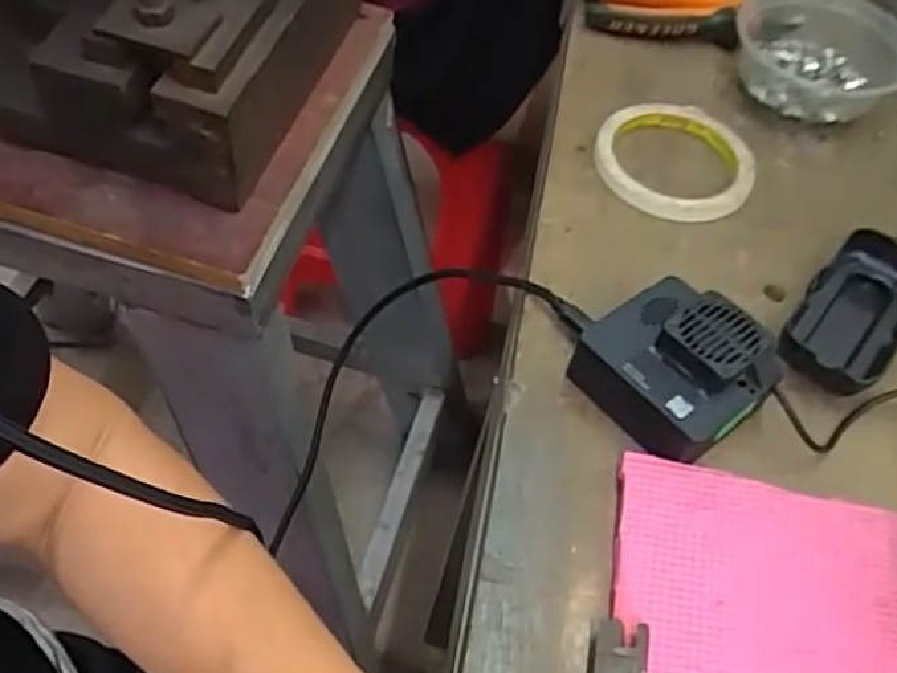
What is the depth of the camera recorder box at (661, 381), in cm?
40.5
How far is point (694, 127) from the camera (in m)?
0.509
